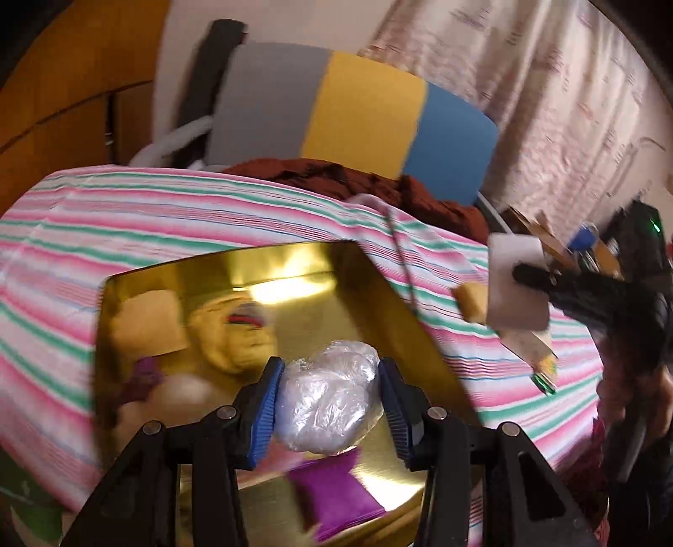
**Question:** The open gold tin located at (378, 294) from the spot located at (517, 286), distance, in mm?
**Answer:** 142

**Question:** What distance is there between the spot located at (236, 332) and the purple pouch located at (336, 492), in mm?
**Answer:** 136

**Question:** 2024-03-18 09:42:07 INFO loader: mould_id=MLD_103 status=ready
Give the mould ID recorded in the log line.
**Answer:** The mould ID in the log line is MLD_103.

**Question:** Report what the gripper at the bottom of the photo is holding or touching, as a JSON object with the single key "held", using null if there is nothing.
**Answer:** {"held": "crumpled clear plastic bundle"}

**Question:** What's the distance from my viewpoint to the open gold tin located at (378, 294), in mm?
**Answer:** 271

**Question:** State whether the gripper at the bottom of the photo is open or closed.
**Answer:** Partly open, around an object

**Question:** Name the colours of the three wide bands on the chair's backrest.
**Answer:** Grey, yellow and blue

